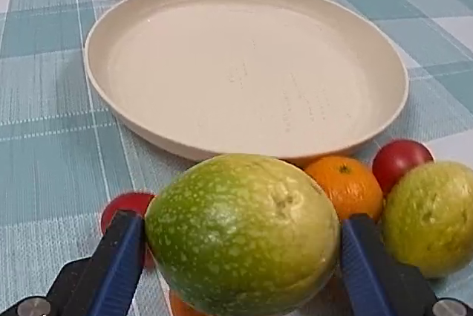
the green-yellow fruit at (x=243, y=234) width - 4.6 centimeters
the cream plate at (x=206, y=67) depth value - 29.1 centimeters
